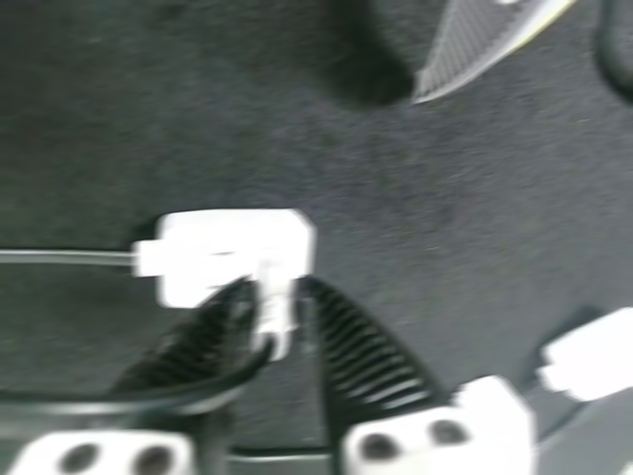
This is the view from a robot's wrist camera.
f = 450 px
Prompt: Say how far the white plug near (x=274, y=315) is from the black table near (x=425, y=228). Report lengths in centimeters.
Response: 8.9 centimetres

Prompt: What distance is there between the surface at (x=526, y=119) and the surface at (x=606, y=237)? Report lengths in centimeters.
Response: 8.5 centimetres

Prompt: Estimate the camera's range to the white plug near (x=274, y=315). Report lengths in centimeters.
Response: 12.1 centimetres

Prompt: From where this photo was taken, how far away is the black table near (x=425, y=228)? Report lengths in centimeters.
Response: 18.5 centimetres

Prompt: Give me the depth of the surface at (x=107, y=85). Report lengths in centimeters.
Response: 13.1 centimetres

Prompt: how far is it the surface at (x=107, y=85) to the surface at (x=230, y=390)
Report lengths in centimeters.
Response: 9.6 centimetres

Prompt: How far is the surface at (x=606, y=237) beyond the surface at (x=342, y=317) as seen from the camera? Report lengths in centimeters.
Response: 10.3 centimetres

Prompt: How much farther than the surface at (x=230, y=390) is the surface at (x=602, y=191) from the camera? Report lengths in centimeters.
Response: 11.8 centimetres

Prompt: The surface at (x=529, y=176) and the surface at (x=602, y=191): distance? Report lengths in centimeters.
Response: 4.5 centimetres

